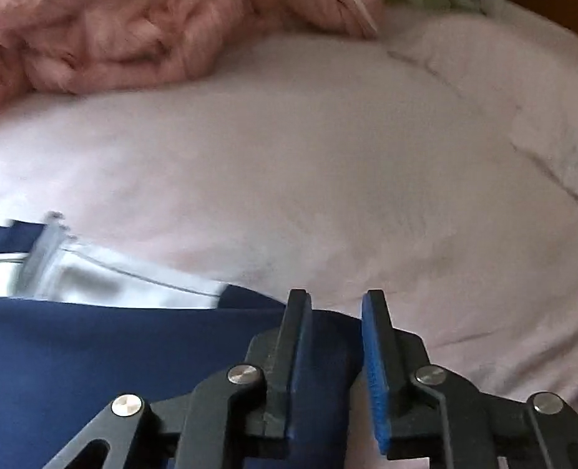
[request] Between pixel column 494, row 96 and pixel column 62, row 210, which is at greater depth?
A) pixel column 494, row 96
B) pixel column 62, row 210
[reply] A
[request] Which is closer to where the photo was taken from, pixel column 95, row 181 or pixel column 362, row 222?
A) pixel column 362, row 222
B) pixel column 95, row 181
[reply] A
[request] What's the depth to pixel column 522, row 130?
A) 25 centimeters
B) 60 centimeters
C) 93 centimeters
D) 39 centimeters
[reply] D
